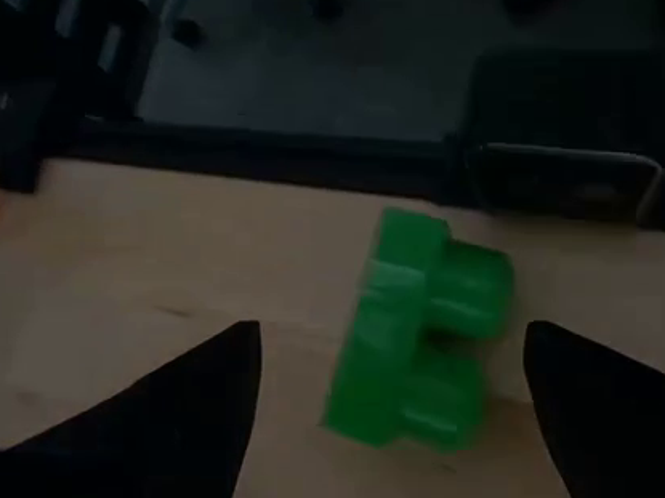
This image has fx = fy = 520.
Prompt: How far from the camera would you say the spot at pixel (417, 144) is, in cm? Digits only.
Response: 18.1

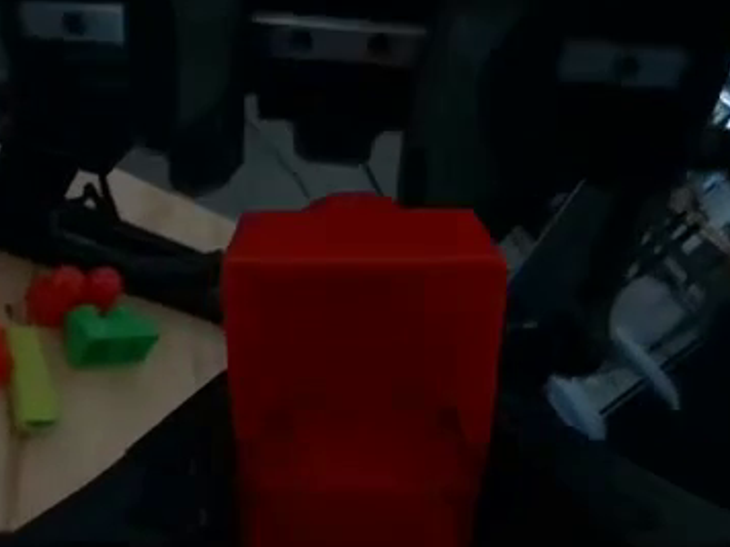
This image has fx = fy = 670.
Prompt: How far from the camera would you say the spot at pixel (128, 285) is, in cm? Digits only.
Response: 54.2

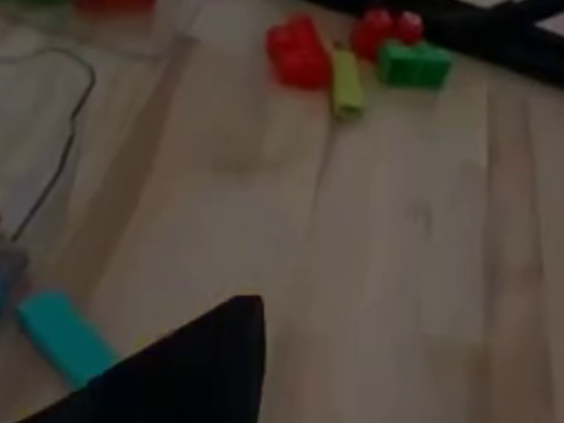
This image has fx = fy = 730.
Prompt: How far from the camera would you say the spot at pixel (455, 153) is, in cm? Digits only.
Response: 60.5

